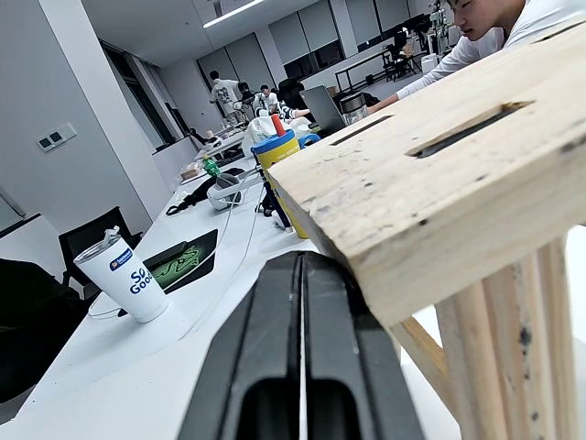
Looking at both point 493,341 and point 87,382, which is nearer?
point 493,341

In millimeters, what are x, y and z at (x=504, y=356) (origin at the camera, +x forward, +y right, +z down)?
(88, 65, 37)

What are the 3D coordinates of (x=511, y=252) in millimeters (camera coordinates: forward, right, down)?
(69, 53, 3)

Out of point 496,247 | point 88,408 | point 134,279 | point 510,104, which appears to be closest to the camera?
point 496,247

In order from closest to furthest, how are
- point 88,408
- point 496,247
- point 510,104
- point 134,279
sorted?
point 496,247 → point 510,104 → point 88,408 → point 134,279

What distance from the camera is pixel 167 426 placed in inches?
12.97

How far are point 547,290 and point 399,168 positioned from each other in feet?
0.18

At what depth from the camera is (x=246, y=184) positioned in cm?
96.4

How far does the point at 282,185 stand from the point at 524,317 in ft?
0.33

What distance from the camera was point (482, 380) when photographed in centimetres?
9.2

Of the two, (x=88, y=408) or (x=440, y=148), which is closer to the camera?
(x=440, y=148)

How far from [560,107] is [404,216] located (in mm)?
57

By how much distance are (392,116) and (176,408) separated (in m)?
0.40

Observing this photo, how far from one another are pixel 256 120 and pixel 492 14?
1.12m

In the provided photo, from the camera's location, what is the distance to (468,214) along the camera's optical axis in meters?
0.06

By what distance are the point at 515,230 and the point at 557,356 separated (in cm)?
5.5

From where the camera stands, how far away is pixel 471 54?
3.428 ft

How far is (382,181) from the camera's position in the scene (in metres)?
0.09

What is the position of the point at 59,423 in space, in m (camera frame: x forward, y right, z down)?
(0.407, -0.359, 0.274)

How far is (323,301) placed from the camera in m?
0.07

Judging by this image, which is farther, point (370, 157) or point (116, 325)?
point (116, 325)

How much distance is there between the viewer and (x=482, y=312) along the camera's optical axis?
0.271ft

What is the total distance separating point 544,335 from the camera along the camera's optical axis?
0.279 ft
